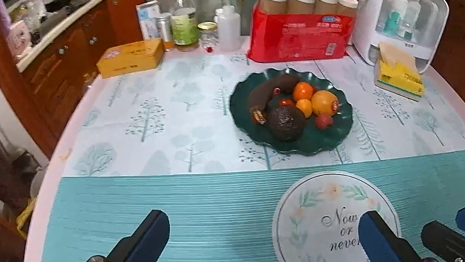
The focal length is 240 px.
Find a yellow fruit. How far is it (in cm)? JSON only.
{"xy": [325, 102], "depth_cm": 42.2}
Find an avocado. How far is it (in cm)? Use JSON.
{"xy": [286, 121], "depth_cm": 37.2}
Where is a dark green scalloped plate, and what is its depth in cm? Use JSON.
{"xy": [314, 140], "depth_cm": 41.3}
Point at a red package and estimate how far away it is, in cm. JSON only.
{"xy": [278, 37], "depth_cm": 51.8}
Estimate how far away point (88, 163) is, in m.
0.360
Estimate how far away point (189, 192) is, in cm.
34.3
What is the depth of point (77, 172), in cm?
34.6
